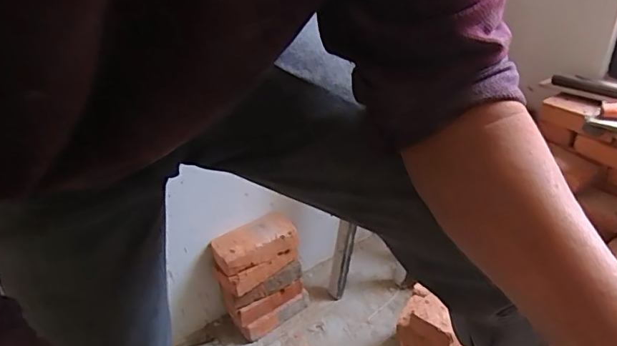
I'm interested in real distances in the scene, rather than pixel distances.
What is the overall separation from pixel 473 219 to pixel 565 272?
5.6 cm

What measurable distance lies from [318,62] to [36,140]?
0.239 metres

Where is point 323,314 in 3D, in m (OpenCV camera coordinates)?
(0.035, 0.313, 1.063)

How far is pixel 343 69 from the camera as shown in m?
0.414

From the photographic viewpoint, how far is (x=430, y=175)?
312 mm

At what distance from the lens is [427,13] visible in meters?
0.265

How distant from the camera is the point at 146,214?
1.838 feet

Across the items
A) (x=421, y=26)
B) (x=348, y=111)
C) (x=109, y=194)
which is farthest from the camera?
(x=109, y=194)

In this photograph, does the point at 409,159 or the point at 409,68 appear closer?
the point at 409,68

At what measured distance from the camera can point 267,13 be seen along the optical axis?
0.256m

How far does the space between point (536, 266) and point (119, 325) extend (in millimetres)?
469

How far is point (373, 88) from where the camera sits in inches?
13.21

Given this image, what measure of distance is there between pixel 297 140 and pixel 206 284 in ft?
2.216

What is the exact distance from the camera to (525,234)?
0.869 ft

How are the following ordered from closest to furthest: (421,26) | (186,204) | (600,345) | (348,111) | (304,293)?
(600,345) < (421,26) < (348,111) < (186,204) < (304,293)

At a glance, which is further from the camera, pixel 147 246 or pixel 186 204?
pixel 186 204

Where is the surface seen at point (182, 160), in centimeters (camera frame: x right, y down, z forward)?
(-12.4, -1.2, 48.4)

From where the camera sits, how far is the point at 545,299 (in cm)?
25.1

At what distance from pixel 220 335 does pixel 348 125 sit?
0.777m

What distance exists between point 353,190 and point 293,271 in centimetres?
64.6

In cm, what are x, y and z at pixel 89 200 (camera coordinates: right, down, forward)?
(-22.6, 2.9, 51.0)

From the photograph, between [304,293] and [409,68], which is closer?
[409,68]

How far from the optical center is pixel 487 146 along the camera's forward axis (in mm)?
287
